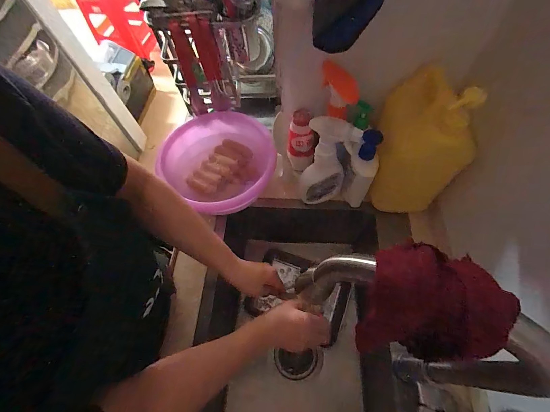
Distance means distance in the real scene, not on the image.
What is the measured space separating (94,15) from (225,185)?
237.7cm

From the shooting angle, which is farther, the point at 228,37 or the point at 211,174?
the point at 211,174

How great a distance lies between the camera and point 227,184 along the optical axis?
63.7 cm

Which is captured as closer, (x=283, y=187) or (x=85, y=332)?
(x=85, y=332)

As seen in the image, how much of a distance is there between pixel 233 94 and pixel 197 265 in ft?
1.342

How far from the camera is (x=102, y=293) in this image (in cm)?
39.0

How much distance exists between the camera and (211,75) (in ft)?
1.947

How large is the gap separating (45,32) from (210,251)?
1.458 meters

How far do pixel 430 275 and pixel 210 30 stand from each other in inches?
21.65

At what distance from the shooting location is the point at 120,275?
15.97 inches

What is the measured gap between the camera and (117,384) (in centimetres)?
34.4

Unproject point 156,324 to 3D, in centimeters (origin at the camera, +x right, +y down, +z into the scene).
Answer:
(-17.9, 17.8, 40.3)

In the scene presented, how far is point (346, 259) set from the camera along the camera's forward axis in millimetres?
246

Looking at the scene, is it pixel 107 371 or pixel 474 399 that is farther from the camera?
pixel 474 399

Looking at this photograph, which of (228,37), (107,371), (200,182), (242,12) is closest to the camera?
(107,371)

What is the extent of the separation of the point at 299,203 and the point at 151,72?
2.258 meters

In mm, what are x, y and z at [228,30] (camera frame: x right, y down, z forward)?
(-91, -345, 529)

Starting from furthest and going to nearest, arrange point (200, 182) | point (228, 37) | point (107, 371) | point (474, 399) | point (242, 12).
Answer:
point (200, 182)
point (228, 37)
point (242, 12)
point (474, 399)
point (107, 371)

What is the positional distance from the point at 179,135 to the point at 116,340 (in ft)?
1.508

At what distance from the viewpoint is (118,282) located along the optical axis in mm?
403

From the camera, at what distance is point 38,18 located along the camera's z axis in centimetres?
113.3

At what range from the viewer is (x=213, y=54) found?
551 mm

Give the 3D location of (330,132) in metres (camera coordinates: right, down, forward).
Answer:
(0.097, -0.129, 0.469)
